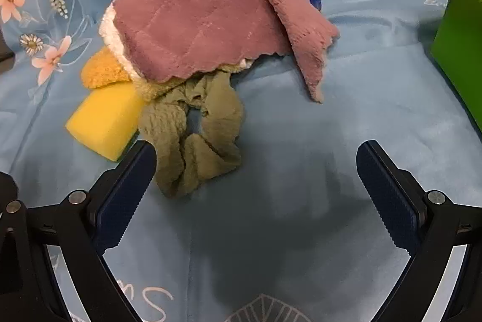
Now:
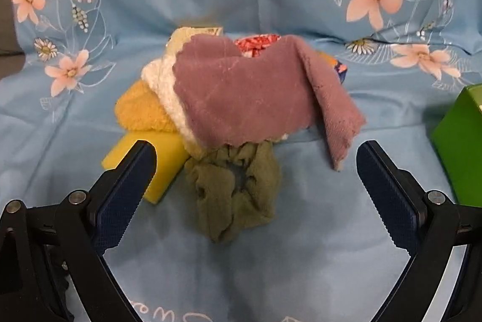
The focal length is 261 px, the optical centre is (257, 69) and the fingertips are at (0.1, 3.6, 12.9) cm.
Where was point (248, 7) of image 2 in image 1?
out of view
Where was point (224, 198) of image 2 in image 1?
[175, 141]
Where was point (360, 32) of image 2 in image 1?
out of view
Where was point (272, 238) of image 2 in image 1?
[240, 190]
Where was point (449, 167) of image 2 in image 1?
[459, 87]
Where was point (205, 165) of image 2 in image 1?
[155, 105]
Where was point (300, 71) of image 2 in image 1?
out of view
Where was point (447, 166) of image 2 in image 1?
[456, 86]
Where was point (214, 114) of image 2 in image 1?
[156, 42]
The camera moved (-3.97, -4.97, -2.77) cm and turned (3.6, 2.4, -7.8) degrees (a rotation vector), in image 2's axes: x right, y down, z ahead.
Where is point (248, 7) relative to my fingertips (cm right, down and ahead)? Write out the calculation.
Match in image 1: out of view, so can't triangulate
Estimated depth ≈ 33.3 cm
Right of the camera = (x - centre x) * depth / focal length = (248 - 257) * 33.3 / 261 = -1.1 cm
Down from the camera = (y - centre y) * depth / focal length = (7 - 69) * 33.3 / 261 = -7.9 cm
Offset = (right, down, depth) - fingertips = (-1.1, -7.9, 33.3) - (0.1, 3.6, 12.9) = (-1.2, -11.5, 20.4) cm
Is that point where the fingertips would close? no
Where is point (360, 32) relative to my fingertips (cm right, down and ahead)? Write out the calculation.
Match in image 1: out of view, so can't triangulate
Estimated depth ≈ 32.4 cm
Right of the camera ≈ 13.7 cm
Down from the camera ≈ -4.9 cm
Offset = (right, down, depth) - fingertips = (13.7, -4.9, 32.4) - (0.1, 3.6, 12.9) = (13.6, -8.5, 19.5) cm
Is that point where the fingertips would close? no
